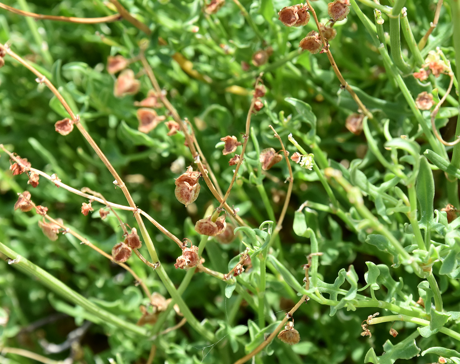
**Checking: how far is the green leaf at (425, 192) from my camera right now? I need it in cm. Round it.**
14 cm.

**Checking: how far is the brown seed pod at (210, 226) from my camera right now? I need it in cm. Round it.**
14 cm.

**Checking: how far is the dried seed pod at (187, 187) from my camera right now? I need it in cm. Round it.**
14 cm.

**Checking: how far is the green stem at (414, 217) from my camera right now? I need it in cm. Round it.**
13 cm.

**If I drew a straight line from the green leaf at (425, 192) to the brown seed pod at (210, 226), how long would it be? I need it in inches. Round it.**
2 in.

